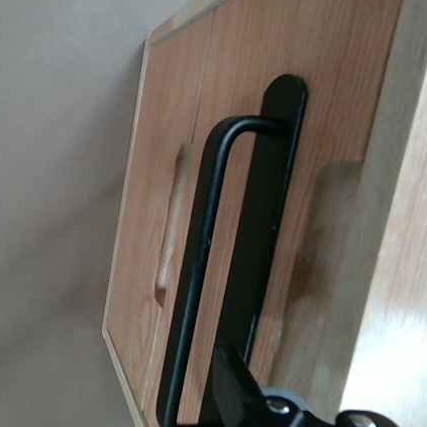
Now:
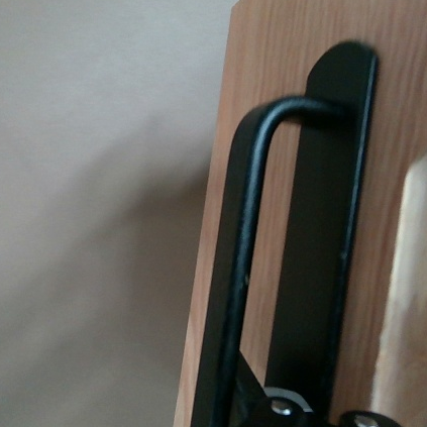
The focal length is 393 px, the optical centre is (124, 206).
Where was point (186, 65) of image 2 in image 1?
[70, 13]
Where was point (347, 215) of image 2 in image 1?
moved
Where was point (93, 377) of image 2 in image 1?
out of view
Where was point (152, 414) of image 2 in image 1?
[45, 340]
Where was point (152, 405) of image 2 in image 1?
[44, 332]
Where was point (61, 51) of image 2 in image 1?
out of view
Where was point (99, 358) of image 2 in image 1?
out of view
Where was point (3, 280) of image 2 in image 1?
out of view
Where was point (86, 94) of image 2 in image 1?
out of view
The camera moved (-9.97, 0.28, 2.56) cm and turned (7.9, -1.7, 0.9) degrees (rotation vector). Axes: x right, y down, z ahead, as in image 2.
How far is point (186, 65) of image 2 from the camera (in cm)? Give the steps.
Match in image 1: (70, 13)
Lens distortion: small
Corrected for the turn = (70, 13) rotated by (-7.9, 1.7, -0.9) degrees = (82, 78)
Shift in x = 82 − 186 = -104 px
Pixels from centre = 82 − 124 = -42 px
Depth = (focal length × move right − pixels from centre × move ahead) / shift = (393 × (-9.97) − (-42) × 2.56) / (-104) = (-3918.21 − (-107.52)) / (-104) = -3810.69 / (-104) = 36.6 cm
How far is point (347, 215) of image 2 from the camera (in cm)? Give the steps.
Match in image 1: it moved, so can't triangulate
Depth ≈ 12.5 cm
